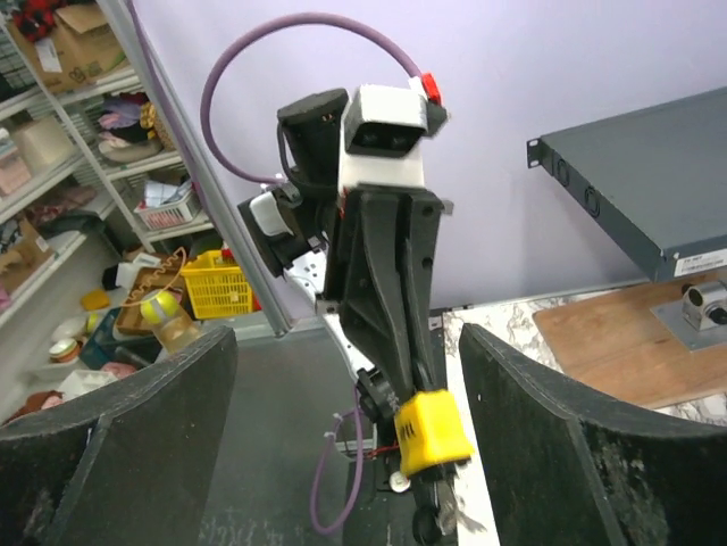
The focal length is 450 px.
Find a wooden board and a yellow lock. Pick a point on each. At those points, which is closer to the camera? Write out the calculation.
Wooden board: at (607, 340), depth: about 69.4 cm
Yellow lock: at (429, 431), depth: about 21.9 cm
Depths: 21.9 < 69.4
Closer to the camera: yellow lock
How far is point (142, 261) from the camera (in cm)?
233.2
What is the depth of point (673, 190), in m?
0.450
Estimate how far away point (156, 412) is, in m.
0.090
